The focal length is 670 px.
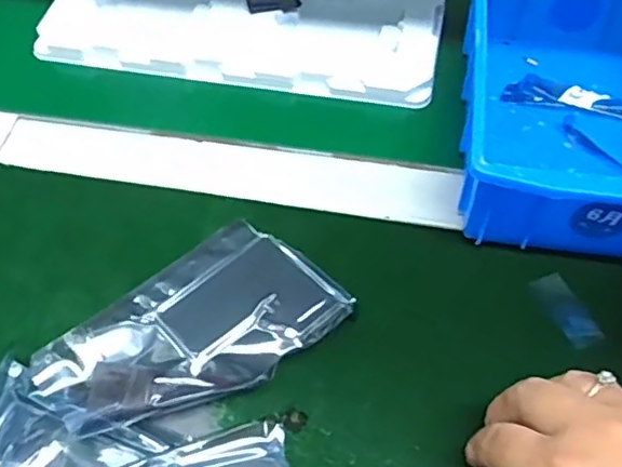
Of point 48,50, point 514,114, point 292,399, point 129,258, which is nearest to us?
point 292,399

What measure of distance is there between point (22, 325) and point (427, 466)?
212 millimetres

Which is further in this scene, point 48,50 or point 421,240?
point 48,50

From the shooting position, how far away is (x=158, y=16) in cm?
49.5

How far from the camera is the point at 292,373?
0.327 metres

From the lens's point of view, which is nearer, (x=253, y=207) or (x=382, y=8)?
(x=253, y=207)

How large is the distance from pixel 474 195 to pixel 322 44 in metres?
0.183

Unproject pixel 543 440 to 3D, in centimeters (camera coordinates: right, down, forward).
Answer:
(8.1, 7.2, 23.5)

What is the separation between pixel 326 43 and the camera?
0.471 metres

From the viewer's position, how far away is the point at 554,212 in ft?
1.129

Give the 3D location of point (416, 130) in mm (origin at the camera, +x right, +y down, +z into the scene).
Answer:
(71, -70, 453)

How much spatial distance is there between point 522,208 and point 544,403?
122 mm

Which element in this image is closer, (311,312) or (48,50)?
(311,312)

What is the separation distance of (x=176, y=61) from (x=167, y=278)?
17.4 centimetres

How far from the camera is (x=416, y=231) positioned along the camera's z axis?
37.7 centimetres

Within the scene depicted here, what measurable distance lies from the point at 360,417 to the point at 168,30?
0.313 metres

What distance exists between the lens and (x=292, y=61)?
0.454 meters

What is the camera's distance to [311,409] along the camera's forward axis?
316mm

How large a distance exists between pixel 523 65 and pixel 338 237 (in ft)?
0.616

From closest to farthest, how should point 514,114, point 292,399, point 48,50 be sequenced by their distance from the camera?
1. point 292,399
2. point 514,114
3. point 48,50

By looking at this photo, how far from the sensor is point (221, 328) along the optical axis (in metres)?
0.338

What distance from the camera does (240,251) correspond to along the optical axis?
1.201 ft

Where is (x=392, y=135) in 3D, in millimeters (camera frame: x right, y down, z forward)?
(56, -67, 459)
